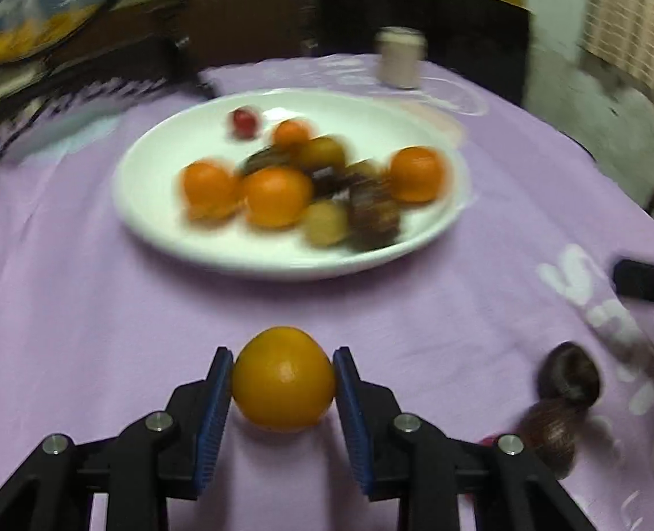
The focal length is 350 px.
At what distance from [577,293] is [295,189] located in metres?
0.212

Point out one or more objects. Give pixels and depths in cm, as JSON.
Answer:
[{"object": "white plate", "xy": [161, 172], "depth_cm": 24.8}, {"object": "orange", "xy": [284, 381], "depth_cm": 10.3}, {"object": "can", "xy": [402, 57], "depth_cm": 43.0}]

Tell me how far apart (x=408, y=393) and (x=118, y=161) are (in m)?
0.324

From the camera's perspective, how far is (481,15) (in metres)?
0.987

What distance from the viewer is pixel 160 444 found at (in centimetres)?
6.6

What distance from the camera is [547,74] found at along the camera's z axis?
1.193 metres

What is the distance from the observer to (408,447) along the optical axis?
0.074 meters

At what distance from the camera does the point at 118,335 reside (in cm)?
16.4

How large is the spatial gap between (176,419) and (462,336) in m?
0.153

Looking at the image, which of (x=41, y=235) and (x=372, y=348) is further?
(x=41, y=235)

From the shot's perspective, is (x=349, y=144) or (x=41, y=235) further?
(x=349, y=144)

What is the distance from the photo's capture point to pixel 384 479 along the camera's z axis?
0.068 m

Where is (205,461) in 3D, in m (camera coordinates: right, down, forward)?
(-0.027, 0.046, 0.069)

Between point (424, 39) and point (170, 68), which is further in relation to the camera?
point (424, 39)

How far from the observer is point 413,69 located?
446mm

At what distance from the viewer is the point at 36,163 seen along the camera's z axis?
0.298m

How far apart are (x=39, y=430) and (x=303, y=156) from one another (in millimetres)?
238

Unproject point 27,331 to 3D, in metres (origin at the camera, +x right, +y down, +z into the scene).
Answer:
(-0.180, 0.041, 0.154)
